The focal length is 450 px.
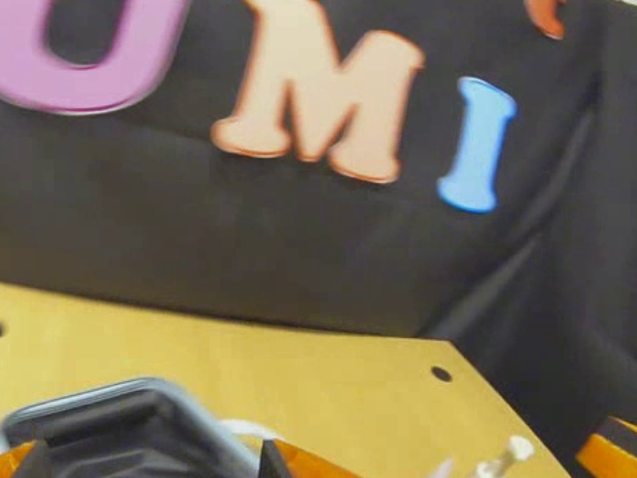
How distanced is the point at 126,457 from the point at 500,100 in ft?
2.969

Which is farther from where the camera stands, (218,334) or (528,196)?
(528,196)

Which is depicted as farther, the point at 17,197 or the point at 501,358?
the point at 501,358

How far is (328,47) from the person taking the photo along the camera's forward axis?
2.020 ft

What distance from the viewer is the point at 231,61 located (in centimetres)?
56.5

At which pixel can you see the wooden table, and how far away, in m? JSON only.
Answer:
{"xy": [165, 349], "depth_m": 0.606}

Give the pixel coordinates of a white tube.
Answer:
[481,477]

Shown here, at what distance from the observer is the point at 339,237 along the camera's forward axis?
0.774 meters

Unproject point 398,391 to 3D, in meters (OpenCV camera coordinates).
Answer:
(0.157, 0.294, 0.741)

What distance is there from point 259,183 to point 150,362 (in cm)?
34.1

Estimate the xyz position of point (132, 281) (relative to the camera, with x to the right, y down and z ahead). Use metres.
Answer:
(-0.296, 0.078, 0.659)

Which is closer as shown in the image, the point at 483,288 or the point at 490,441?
the point at 490,441

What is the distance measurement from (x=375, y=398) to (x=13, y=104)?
74.6 cm

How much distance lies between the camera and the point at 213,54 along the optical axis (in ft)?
1.805

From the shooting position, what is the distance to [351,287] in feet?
2.754

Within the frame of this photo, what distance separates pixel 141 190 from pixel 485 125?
25.57 inches

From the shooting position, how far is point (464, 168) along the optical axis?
2.710 ft

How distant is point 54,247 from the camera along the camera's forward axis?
57.9 centimetres

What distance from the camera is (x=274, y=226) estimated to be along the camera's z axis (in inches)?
28.01
